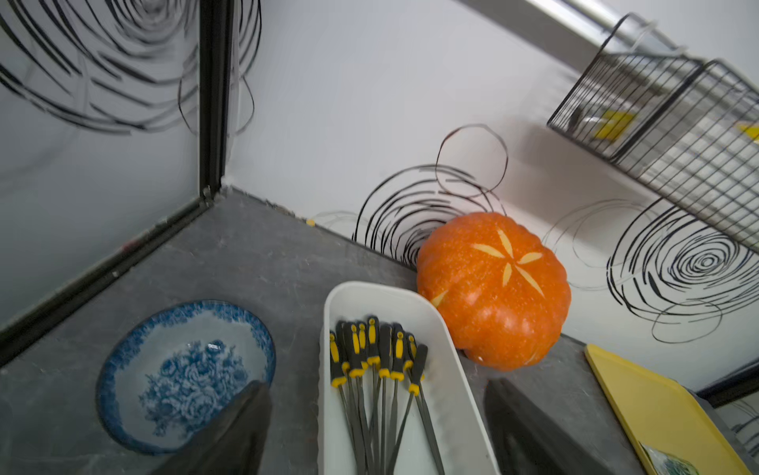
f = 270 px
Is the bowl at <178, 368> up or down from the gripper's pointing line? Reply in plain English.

For pointing at the bowl at <178, 368>, the required vertical shift in the end effector's frame is down.

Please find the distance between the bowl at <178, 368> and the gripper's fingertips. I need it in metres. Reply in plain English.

The distance separating the bowl at <178, 368> from the fingertips is 0.241m.

